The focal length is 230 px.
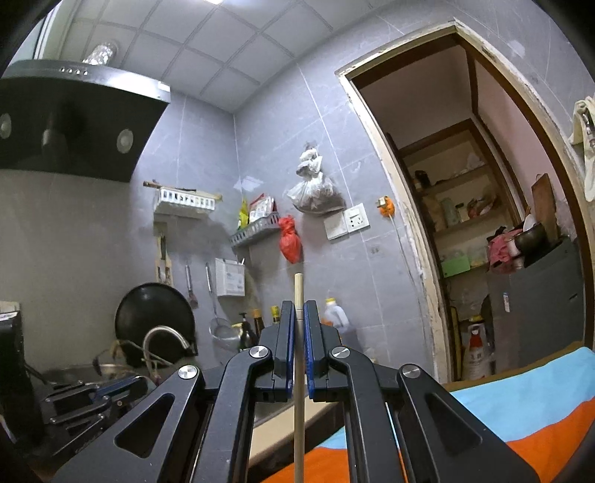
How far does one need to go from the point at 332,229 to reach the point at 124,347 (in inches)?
34.19

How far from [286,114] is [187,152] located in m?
0.552

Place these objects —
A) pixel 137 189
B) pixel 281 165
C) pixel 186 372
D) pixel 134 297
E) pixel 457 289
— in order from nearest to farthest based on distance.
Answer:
pixel 186 372 → pixel 134 297 → pixel 137 189 → pixel 281 165 → pixel 457 289

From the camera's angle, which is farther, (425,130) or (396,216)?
(425,130)

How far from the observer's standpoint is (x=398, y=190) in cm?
71.3

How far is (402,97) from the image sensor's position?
4.822 feet

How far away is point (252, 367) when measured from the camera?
7.4 cm

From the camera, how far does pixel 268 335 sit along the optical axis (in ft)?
0.319

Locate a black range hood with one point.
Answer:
[74,122]

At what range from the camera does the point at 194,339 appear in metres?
0.753

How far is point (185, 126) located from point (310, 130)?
0.709 metres

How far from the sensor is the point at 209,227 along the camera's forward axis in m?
1.013

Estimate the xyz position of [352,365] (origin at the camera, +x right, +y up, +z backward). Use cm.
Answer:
(2.1, -4.3, -7.4)

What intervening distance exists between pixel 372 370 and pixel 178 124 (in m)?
1.370

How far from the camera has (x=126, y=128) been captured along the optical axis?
19.41 inches

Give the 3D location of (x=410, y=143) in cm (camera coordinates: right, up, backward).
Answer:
(106.5, 96.8, -176.6)

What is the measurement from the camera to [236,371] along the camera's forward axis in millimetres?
71
